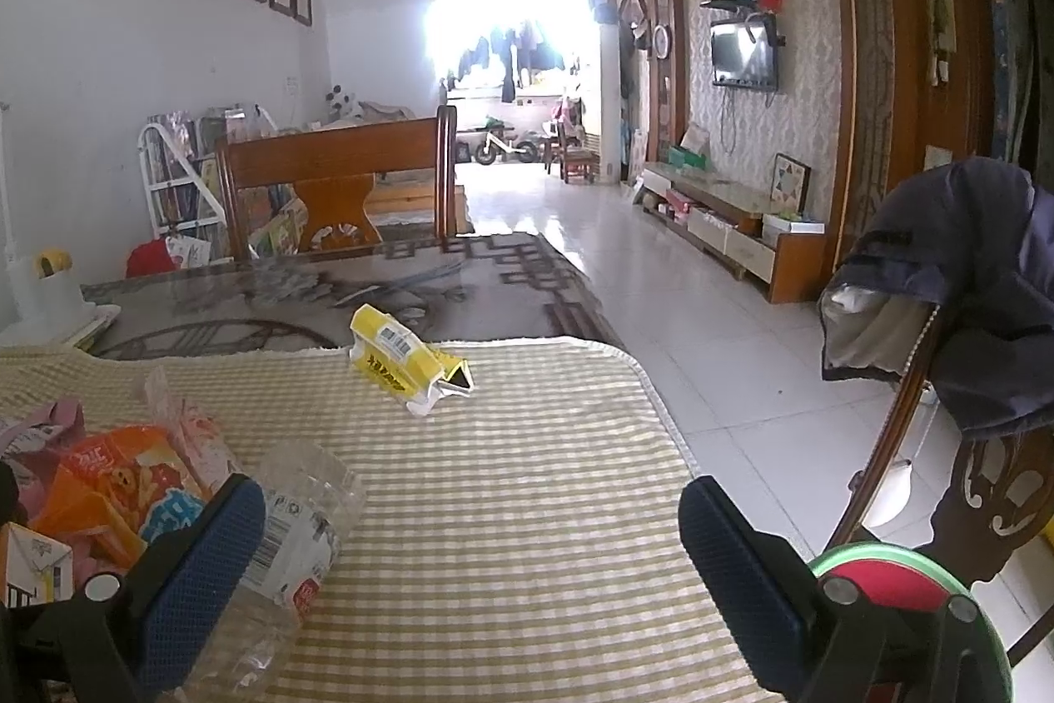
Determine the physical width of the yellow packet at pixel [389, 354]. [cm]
5.0 centimetres
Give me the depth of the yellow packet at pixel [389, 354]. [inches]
16.1 inches
